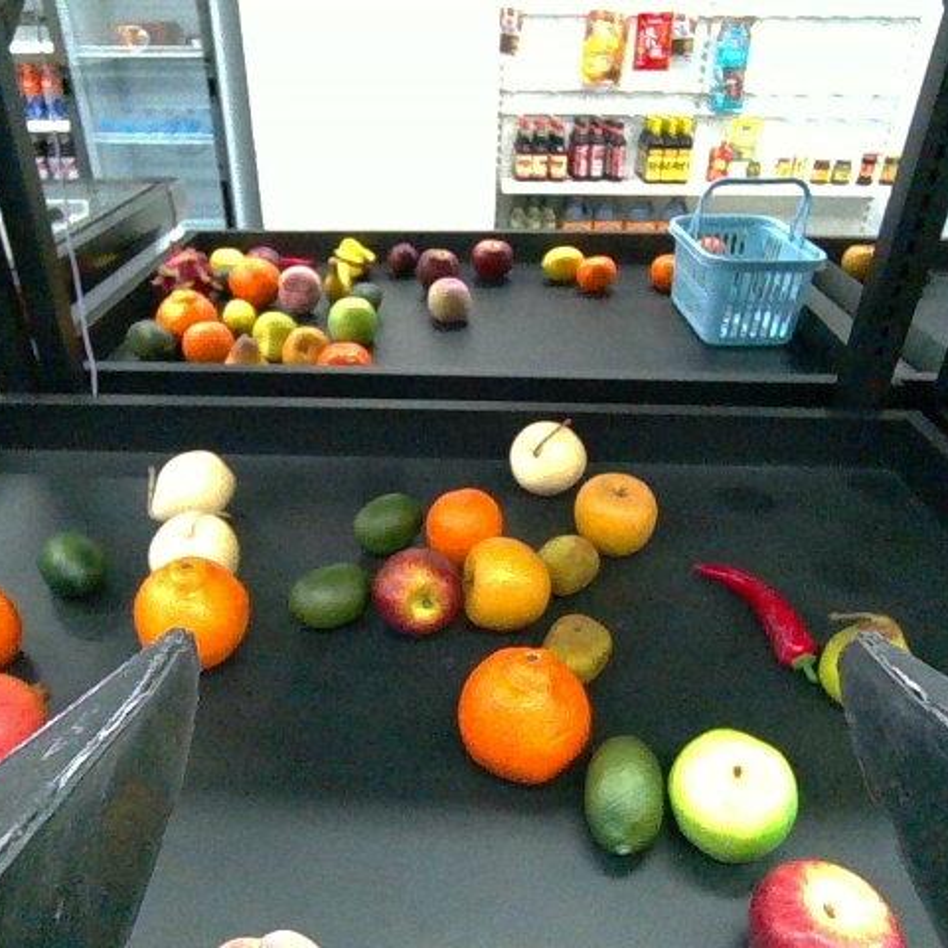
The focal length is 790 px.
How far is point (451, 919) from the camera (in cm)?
50.7
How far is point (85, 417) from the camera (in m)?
0.976
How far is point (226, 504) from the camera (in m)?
0.906
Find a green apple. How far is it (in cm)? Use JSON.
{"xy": [731, 792], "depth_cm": 53.0}
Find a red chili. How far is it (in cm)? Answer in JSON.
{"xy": [761, 609], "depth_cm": 73.6}
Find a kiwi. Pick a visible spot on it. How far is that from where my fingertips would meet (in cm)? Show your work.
Where the fingertips would meet: at (509, 660), depth ≈ 10.0 cm
Kiwi: at (579, 644), depth ≈ 66.0 cm
Forward = object depth − fingertip depth = 66.0 − 10.0 = 56.0 cm
Right of the fingertips ≈ 10.3 cm
Down from the fingertips ≈ 11.3 cm
Distance = √(forward² + right² + down²) = √(56.0² + 10.3² + 11.3²) = 58.0 cm
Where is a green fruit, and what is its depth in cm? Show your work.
Position in the image: (623, 790)
Edges: (624, 737), (624, 856)
Apparent size = 856 − 737 = 119 px
Real size ≈ 7.9 cm
Distance from the camera = focal length × real size / apparent size = 790 × 7.9 / 119 = 52.4 cm
